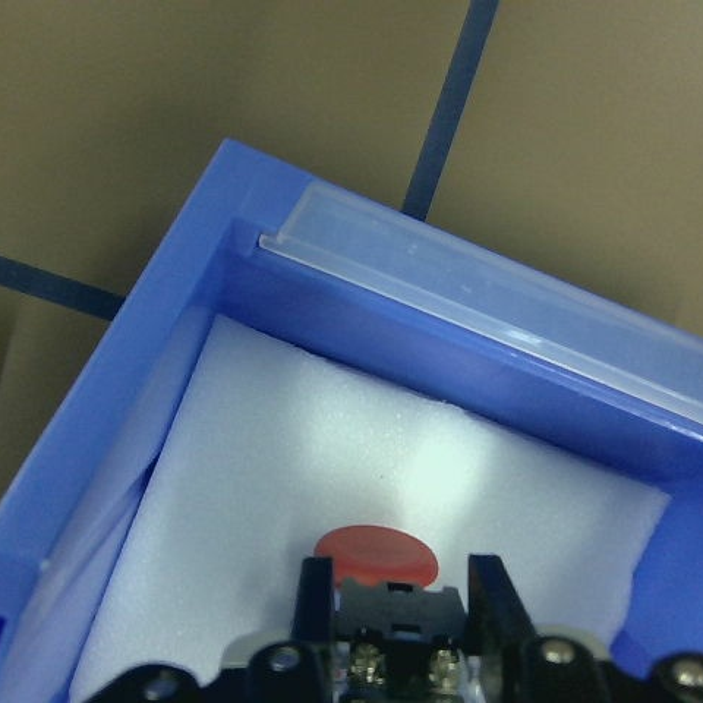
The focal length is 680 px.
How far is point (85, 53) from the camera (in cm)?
23.8
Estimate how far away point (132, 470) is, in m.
0.194
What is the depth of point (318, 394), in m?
0.227
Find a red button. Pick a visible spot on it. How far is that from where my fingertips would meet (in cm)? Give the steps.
Where the fingertips would meet: at (400, 596), depth ≈ 16.0 cm
Red button: at (371, 555), depth ≈ 20.9 cm
Ahead = object depth − fingertip depth = 20.9 − 16.0 = 4.9 cm
Right of the fingertips ≈ -0.5 cm
Down from the fingertips ≈ 0.5 cm
Straight-line distance = √(ahead² + right² + down²) = √(4.9² + (-0.5)² + 0.5²) = 5.0 cm
